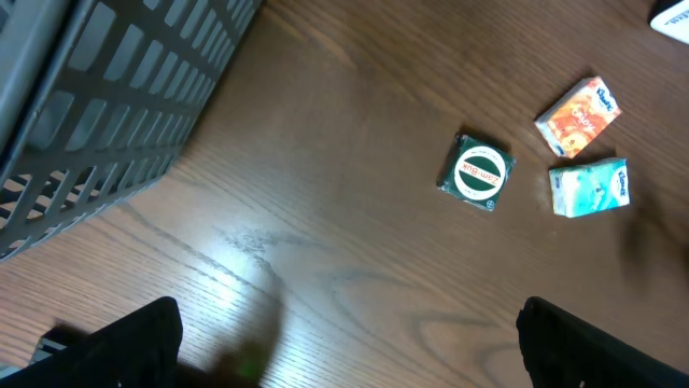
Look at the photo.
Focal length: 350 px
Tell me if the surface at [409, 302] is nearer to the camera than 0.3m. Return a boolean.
False

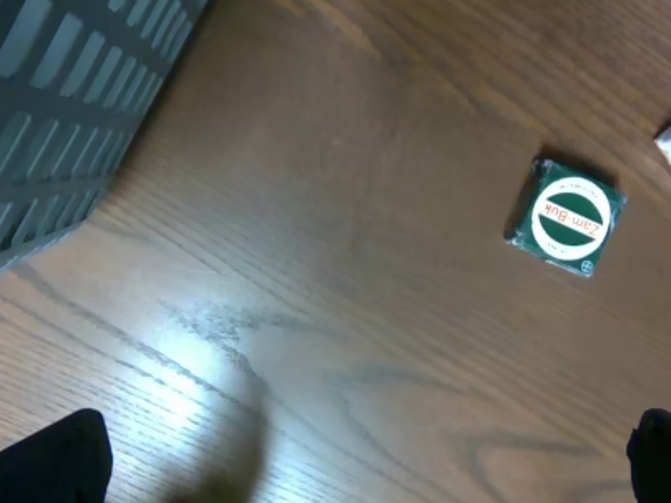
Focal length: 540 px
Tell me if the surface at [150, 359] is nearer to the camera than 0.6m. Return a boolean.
True

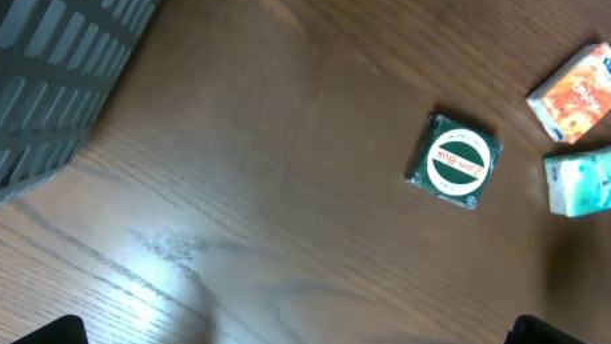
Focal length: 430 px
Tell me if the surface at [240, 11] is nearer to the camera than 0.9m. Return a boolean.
True

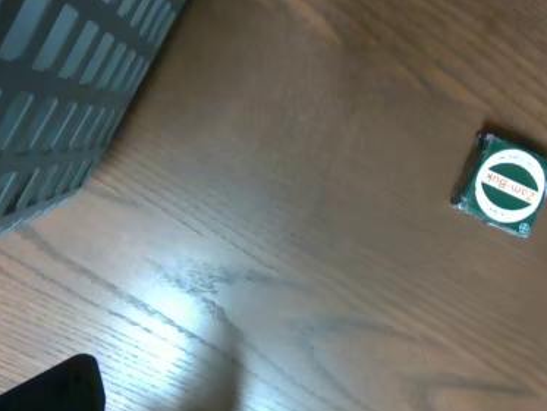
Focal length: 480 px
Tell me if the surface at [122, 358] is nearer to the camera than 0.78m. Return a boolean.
True

